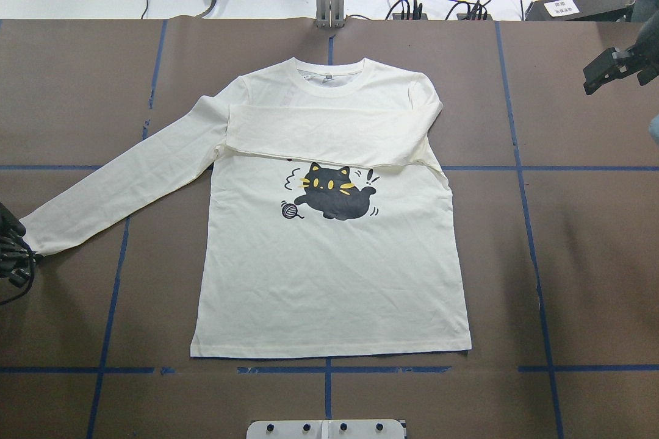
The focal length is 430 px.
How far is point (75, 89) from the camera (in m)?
0.968
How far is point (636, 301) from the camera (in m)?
0.805
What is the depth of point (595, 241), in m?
0.850
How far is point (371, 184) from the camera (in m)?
0.884
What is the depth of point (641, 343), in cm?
78.4
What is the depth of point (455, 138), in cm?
92.9
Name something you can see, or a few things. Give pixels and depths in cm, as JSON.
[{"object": "white pillar with base", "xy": [326, 428], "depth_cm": 69.8}, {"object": "aluminium frame post", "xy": [329, 13], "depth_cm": 99.0}]
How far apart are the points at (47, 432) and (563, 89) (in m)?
1.224
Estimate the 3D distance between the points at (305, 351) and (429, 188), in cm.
40.5
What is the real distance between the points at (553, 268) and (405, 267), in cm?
28.7
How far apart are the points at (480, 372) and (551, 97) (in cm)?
63.3
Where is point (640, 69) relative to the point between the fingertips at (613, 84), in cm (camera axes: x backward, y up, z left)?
8.6, -0.6, 1.6
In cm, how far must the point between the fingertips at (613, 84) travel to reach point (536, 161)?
23.2
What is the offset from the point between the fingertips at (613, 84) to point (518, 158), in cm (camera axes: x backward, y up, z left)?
-21.5, -8.9, 6.4
